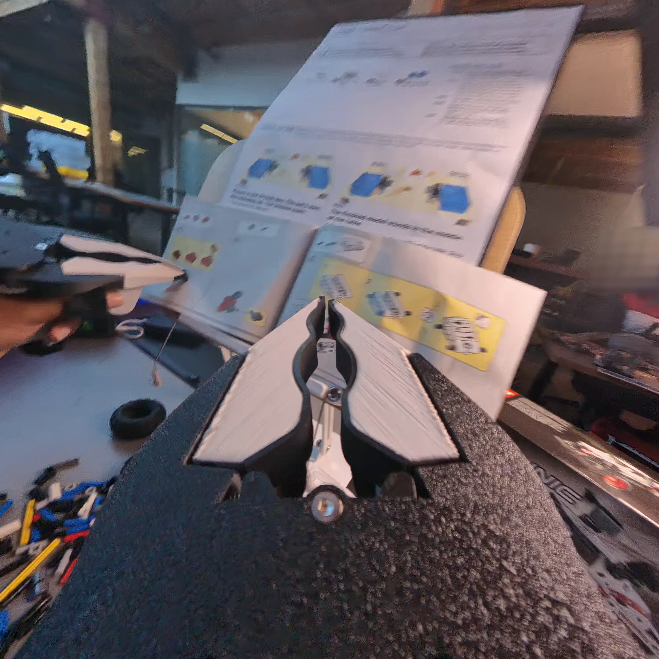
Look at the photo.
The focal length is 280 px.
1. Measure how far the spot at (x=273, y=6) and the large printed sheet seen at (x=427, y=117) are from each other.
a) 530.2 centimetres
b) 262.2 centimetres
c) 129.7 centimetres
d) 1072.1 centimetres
a
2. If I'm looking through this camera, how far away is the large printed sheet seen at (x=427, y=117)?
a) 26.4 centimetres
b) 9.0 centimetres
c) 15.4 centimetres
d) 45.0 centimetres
a
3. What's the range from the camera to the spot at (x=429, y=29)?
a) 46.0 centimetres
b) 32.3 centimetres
b
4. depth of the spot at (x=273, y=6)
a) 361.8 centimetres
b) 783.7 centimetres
a
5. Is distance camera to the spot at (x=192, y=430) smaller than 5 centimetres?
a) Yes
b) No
b
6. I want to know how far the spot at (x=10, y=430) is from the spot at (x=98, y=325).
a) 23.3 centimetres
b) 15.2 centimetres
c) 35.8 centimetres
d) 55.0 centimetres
a
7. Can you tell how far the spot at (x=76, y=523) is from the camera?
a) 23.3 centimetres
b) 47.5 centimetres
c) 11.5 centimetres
a
